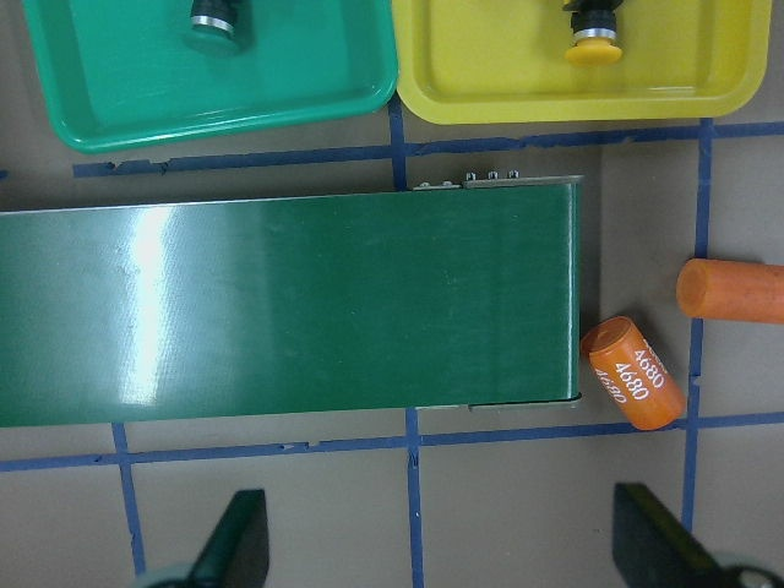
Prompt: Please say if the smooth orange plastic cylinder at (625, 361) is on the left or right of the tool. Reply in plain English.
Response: That's right.

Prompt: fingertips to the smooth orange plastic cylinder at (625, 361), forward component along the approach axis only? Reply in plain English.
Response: Roughly 10.4 inches.

